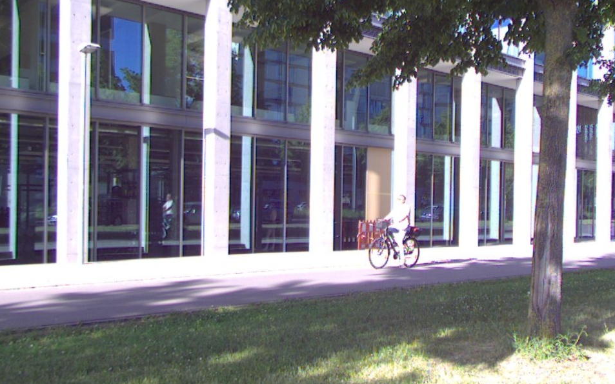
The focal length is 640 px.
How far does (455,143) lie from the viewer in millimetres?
25920

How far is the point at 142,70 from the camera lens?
17.1 metres

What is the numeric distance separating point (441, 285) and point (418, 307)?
3235mm

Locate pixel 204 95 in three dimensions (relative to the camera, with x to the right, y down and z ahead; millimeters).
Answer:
(-2663, -2381, 16585)

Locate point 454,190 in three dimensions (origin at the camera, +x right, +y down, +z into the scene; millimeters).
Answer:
(5983, -61, 26153)

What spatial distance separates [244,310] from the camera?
29.8ft

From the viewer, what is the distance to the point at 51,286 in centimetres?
1044

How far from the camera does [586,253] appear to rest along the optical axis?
21.0 m

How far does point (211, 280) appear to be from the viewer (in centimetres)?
1165

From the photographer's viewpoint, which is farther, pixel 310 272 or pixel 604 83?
pixel 604 83

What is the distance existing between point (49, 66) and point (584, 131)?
89.0ft

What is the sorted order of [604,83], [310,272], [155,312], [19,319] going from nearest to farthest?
[19,319], [155,312], [310,272], [604,83]

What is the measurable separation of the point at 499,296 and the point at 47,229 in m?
10.8

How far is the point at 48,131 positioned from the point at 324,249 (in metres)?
8.01

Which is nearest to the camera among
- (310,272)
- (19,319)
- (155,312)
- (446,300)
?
(19,319)

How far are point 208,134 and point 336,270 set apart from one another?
5152 millimetres

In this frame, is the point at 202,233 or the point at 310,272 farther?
the point at 202,233

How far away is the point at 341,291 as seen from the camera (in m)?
11.0

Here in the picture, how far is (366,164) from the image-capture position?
2276cm

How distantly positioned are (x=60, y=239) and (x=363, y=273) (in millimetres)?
6683

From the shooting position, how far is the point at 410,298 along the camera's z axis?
396 inches

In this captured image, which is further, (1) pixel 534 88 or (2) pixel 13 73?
(1) pixel 534 88

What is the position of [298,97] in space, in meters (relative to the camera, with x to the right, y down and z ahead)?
(-0.32, -3.12, 22.02)
